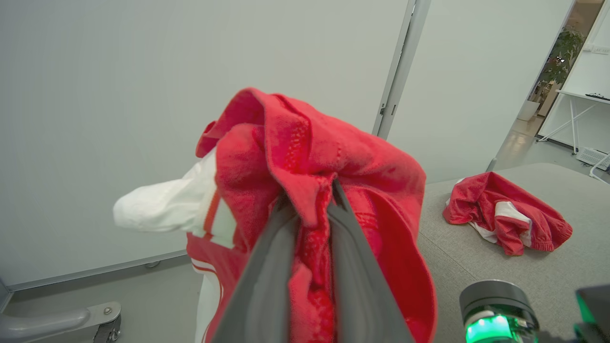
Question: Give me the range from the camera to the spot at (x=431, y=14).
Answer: Approx. 0.640 metres

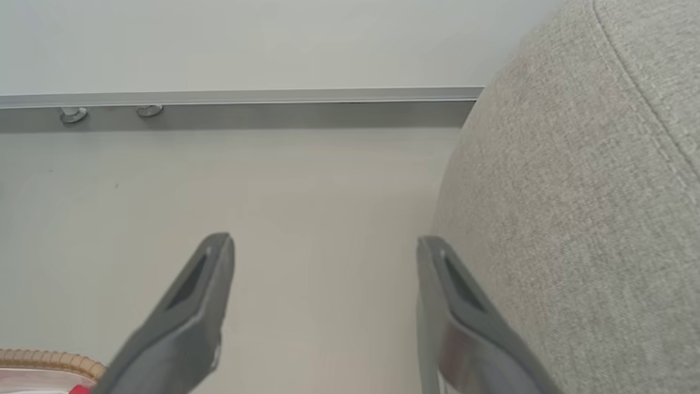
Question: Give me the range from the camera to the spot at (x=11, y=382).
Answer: Approx. 0.284 metres

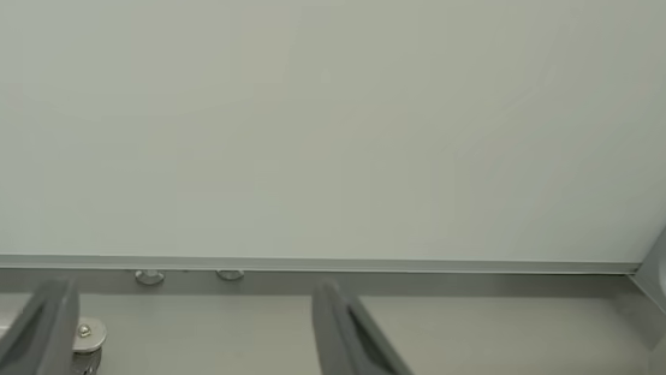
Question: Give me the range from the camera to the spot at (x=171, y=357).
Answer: Approx. 0.643 metres

